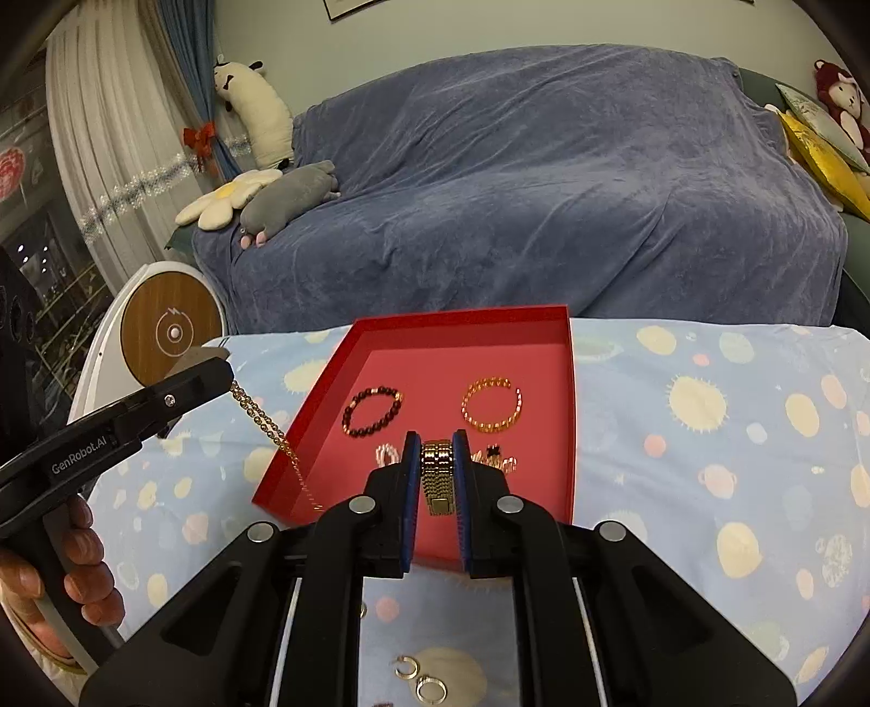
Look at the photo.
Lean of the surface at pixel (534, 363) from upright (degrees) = 89 degrees
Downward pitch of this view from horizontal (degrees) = 40 degrees
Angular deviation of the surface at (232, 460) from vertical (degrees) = 90 degrees
